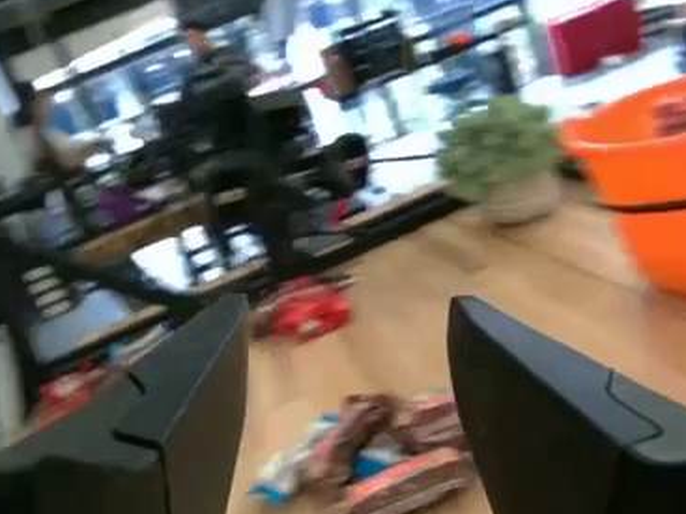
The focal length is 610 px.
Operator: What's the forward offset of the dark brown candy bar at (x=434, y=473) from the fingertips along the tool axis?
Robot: Around 18.1 centimeters
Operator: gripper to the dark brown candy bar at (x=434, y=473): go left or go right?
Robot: Right
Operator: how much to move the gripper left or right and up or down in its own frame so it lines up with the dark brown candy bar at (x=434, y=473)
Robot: Right: 6.3 centimeters / down: 20.1 centimeters
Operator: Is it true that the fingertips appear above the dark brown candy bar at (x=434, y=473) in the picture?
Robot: Yes
